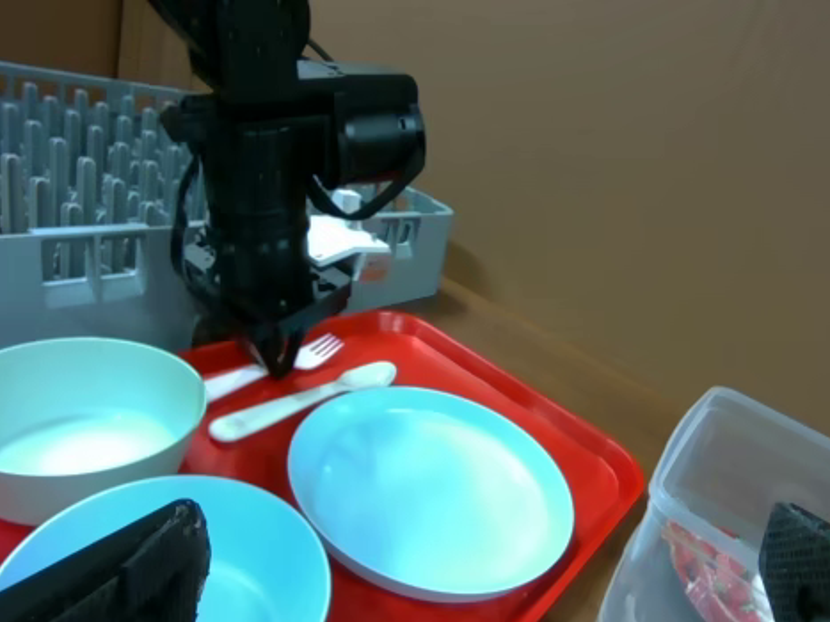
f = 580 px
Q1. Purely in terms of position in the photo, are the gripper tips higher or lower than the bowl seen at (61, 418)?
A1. In the photo, the gripper tips appear lower than the bowl seen at (61, 418).

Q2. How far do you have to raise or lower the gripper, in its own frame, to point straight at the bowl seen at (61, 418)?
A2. Go 12.0 centimeters down.

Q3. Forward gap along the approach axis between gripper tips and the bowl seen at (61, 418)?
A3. 20.4 centimeters along the approach axis.

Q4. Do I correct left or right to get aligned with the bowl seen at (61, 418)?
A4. It's left for the bowl seen at (61, 418).

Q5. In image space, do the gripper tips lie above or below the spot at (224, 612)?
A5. In the camera image, the gripper tips are above the spot at (224, 612).

